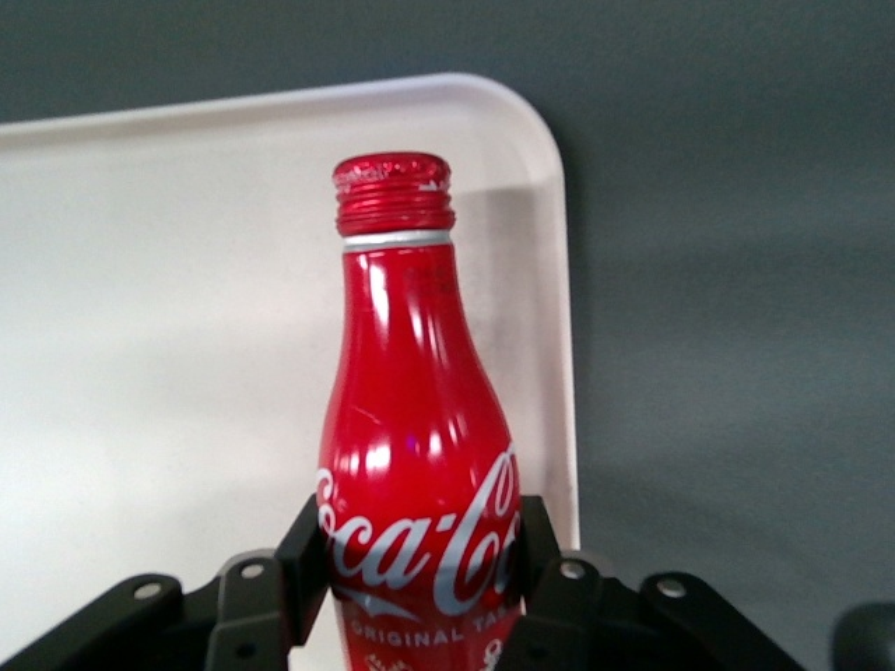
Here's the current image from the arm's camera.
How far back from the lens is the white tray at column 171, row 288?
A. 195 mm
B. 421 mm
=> A.
